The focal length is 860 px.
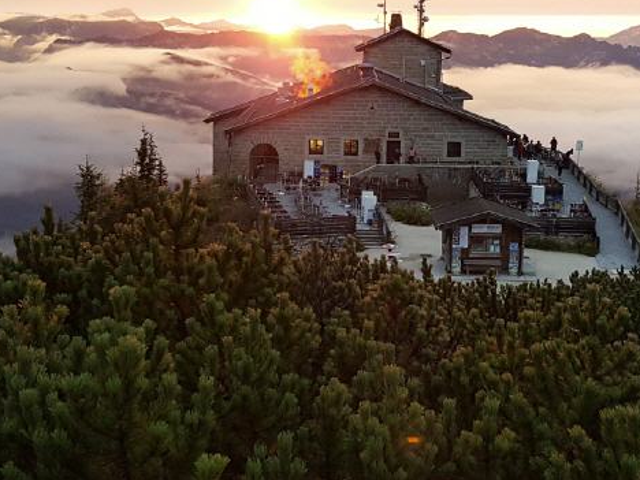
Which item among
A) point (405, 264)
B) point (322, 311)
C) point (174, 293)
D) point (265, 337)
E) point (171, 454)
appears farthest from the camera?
point (405, 264)

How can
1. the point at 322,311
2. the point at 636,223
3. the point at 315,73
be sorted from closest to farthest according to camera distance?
the point at 322,311 < the point at 636,223 < the point at 315,73

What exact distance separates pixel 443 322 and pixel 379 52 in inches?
1624

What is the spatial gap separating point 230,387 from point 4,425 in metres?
1.66

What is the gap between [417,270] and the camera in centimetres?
2633

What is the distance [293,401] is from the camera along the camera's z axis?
6.49 m

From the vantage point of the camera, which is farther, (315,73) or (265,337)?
(315,73)

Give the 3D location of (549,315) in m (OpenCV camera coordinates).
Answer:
(2.58, 0.84, 9.80)

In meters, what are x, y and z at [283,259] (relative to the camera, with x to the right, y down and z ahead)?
(-0.44, 0.22, 10.39)

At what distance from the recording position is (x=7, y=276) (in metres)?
9.51

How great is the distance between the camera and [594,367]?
811 centimetres

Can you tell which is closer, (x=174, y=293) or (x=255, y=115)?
(x=174, y=293)

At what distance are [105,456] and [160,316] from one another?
3253 mm

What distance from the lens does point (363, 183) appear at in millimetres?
37341

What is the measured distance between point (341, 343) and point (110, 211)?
8.54 meters

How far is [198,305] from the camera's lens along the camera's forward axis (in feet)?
27.7

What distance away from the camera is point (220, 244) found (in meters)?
9.96

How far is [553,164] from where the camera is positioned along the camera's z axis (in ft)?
174

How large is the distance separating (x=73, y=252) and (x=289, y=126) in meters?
30.9

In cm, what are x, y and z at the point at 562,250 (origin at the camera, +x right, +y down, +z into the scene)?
(853, 36, 3039)

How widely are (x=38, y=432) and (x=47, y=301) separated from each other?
13.4 ft

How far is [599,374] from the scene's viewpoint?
7.99m

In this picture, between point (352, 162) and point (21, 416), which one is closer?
point (21, 416)
